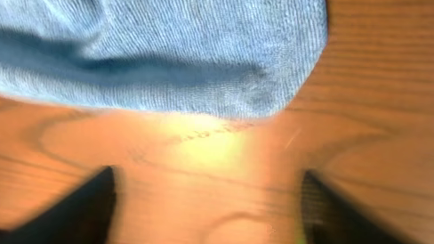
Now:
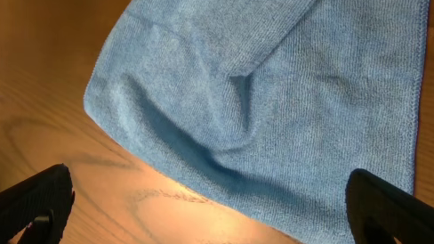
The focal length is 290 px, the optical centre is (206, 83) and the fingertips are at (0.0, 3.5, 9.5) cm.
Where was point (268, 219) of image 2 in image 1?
[160, 104]
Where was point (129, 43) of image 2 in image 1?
out of view
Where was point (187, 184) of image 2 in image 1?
[50, 98]
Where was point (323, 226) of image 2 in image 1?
[229, 87]
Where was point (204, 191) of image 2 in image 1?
[71, 99]
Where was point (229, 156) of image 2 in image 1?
[89, 48]
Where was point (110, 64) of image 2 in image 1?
out of view
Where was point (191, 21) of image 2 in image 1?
out of view
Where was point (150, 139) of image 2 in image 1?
out of view
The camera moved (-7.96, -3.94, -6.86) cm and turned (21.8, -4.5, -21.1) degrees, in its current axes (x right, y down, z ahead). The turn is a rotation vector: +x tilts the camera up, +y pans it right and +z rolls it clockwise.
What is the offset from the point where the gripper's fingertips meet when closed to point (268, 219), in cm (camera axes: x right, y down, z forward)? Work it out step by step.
Same point in image 1: (160, 104)
Lens distortion: small
With the camera's turn undone = (160, 104) rotated by (-21.8, 4.5, 21.1) degrees = (153, 204)
Parallax in x = 153 - 268 = -115 px
Pixels from centre = 153 - 206 = -53 px
Depth = (focal length * move right - pixels from centre * move ahead) / parallax = (290 * (-7.96) - (-53) * (-6.86)) / (-115) = (-2308.4 - 363.58) / (-115) = -2671.98 / (-115) = 23.2 cm
Right of the camera = (x - centre x) * depth / focal length = (268 - 206) * 23.2 / 290 = 5.0 cm
Down from the camera = (y - centre y) * depth / focal length = (219 - 83) * 23.2 / 290 = 10.9 cm
From the fingertips = (right, down, depth) - fingertips = (5.0, 10.9, 23.2) - (0.0, 3.5, 9.5) = (5.0, 7.4, 13.7) cm
Between the fingers? no
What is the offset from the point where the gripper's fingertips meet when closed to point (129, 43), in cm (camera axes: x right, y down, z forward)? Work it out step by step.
Same point in image 1: out of view, so can't triangulate
Depth ≈ 28.6 cm
Right of the camera = (x - centre x) * depth / focal length = (129 - 206) * 28.6 / 290 = -7.6 cm
Down from the camera = (y - centre y) * depth / focal length = (43 - 83) * 28.6 / 290 = -3.9 cm
From the fingertips = (right, down, depth) - fingertips = (-7.6, -3.9, 28.6) - (0.0, 3.5, 9.5) = (-7.6, -7.4, 19.1) cm
Between the fingers? no
